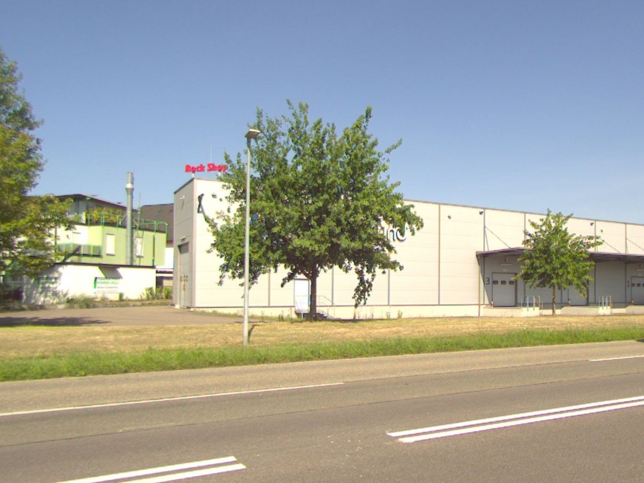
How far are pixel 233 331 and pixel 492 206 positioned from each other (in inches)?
1489

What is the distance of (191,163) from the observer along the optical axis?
39.1 m

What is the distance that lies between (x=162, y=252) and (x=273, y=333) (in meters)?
47.2

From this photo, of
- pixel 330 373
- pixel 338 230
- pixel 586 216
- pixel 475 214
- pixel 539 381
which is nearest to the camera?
pixel 539 381

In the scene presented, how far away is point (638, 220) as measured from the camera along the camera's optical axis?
189 ft

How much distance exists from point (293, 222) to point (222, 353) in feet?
31.7

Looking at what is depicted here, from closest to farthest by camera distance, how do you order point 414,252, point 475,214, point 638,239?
1. point 414,252
2. point 475,214
3. point 638,239

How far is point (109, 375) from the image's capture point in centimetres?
946

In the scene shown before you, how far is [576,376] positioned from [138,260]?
178 ft

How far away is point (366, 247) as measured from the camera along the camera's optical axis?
2035 centimetres

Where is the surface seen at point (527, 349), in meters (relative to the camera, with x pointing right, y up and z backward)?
(4.81, -2.41, -12.30)

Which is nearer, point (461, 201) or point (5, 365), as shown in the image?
point (5, 365)

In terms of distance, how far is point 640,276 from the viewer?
5779 cm

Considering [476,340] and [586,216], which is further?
[586,216]

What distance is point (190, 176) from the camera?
37651 mm

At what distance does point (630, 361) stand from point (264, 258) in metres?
13.2

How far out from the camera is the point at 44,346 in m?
13.0

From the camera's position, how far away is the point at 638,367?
8.79m

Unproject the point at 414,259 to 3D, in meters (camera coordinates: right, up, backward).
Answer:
(7.64, -1.40, -44.67)

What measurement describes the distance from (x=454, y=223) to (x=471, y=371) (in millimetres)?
39183

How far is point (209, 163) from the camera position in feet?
127

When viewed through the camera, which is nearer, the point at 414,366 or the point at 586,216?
the point at 414,366

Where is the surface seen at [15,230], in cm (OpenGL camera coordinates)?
(-1115, 34, -2117)
